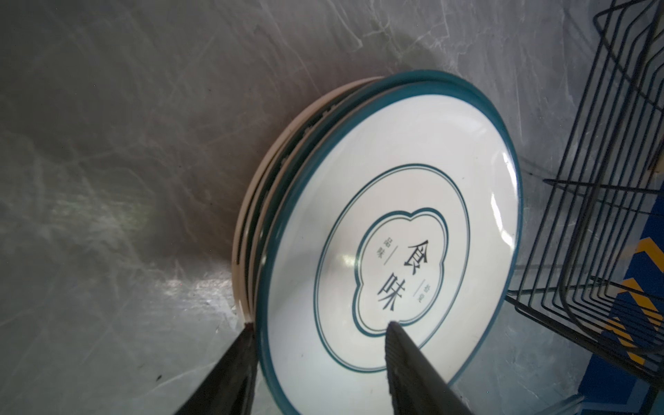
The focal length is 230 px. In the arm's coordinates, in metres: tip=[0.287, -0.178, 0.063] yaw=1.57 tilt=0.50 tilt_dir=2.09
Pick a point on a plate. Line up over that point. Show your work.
Plate: pixel (395, 229)
Where the gripper would land: (312, 323)
Gap right in the picture ≈ 0.053 m
Gap up in the picture ≈ 0.029 m
Picture right, in the arm's axes = (cos(yaw), sin(yaw)) = (cos(1.57), sin(1.57)) = (0.001, 1.000)
Picture up, in the arm's axes = (-sin(yaw), cos(yaw)) = (-1.000, 0.001)
Move = gap right · picture right + gap up · picture up = 0.053 · (0.001, 1.000) + 0.029 · (-1.000, 0.001) = (-0.029, 0.053) m
New position = tip + move = (0.287, -0.178) + (-0.029, 0.053) = (0.258, -0.125) m
Distance to move = √((-0.029)² + 0.053²) = 0.060 m
Already lined up (within 0.02 m)? 0.060 ≥ 0.02, so no
